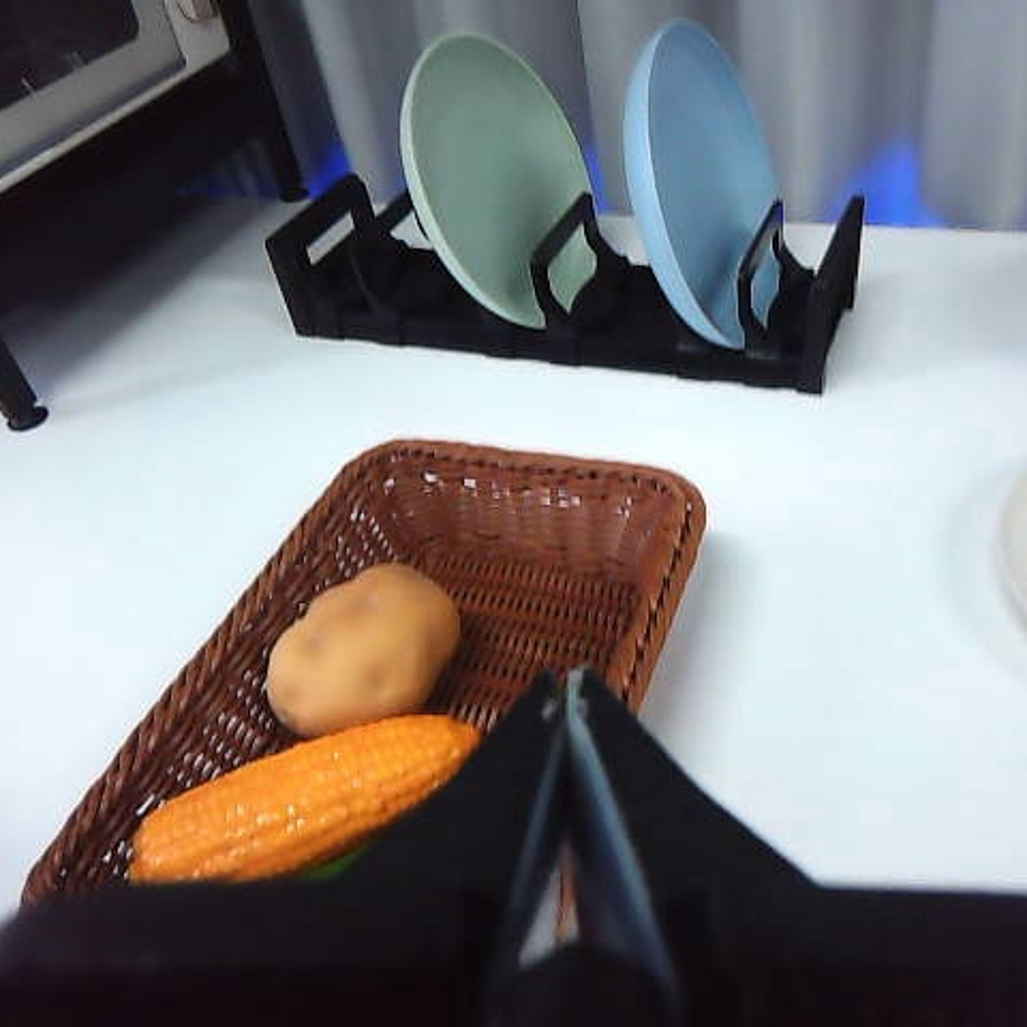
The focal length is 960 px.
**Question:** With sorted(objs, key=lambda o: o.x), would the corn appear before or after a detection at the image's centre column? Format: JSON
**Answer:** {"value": "before"}

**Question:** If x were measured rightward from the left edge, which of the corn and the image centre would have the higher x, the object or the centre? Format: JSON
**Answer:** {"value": "the centre"}

